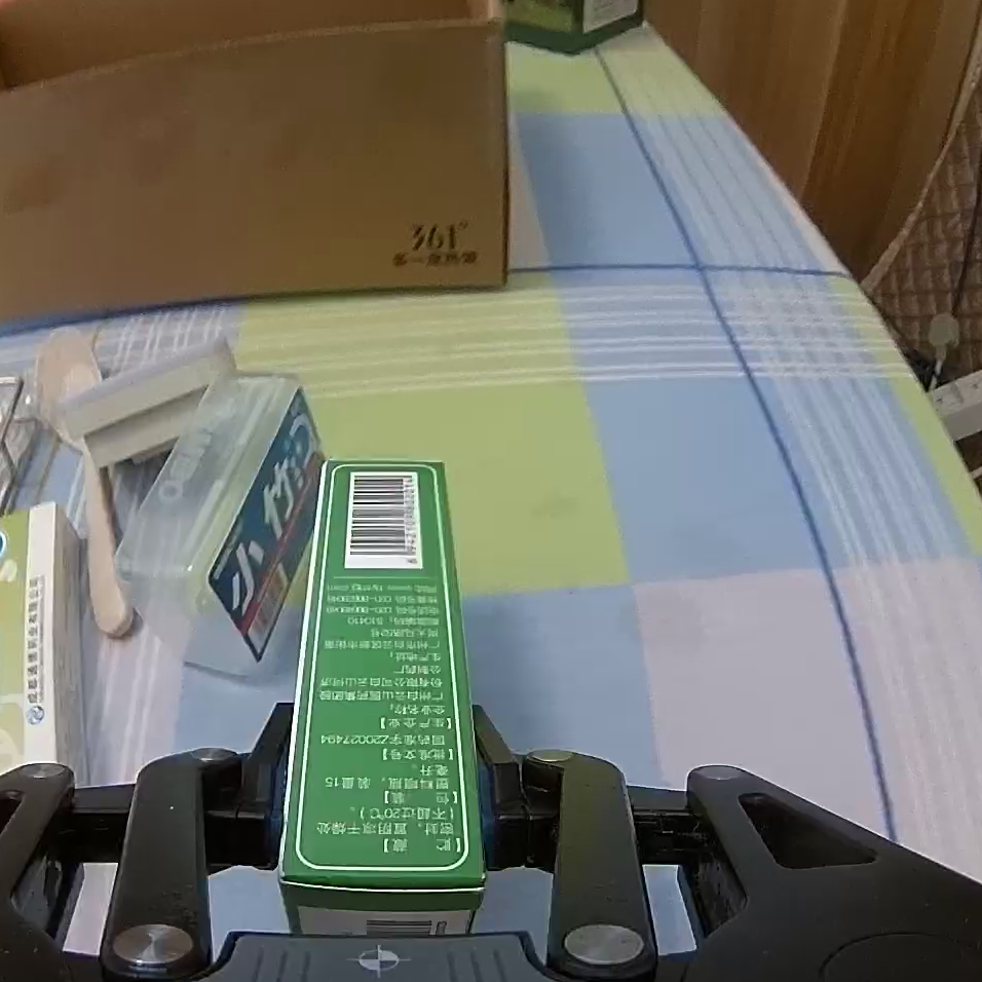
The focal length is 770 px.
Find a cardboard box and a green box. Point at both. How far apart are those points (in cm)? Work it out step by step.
Cardboard box: pixel (278, 117), depth ≈ 26.6 cm
Green box: pixel (381, 826), depth ≈ 9.1 cm
Difference across the image ≈ 20.3 cm
Depth difference = 26.6 − 9.1 = 17.5 cm
Distance = √(difference across the image² + depth difference²) = √(20.3² + 17.5²) = 26.8 cm
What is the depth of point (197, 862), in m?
0.071
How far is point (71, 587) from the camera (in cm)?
25.2
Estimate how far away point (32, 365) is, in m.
0.348
